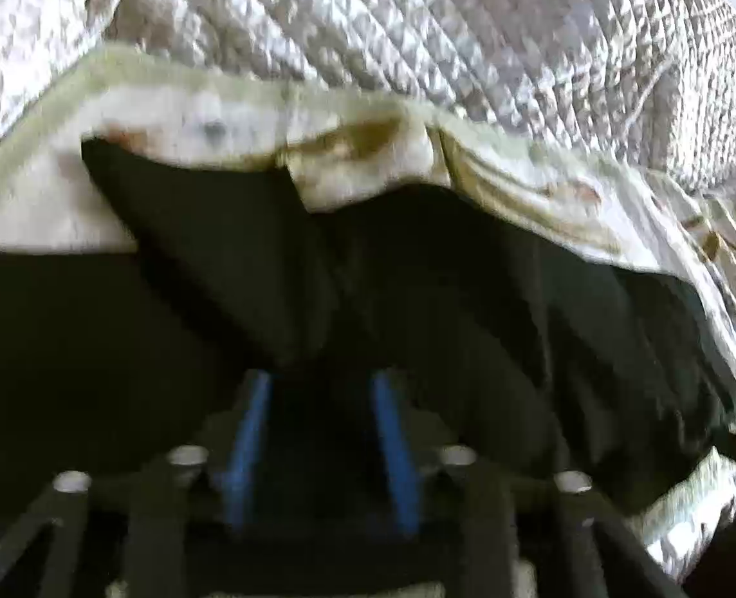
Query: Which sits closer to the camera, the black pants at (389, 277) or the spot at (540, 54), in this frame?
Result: The black pants at (389, 277).
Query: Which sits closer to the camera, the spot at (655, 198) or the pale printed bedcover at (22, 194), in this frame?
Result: The pale printed bedcover at (22, 194).
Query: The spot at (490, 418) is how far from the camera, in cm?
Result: 19.5 cm.
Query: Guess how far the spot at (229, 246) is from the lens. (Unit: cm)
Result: 21.3 cm.
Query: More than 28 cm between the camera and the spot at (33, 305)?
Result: No.
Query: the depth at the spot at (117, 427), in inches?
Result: 5.3 in.
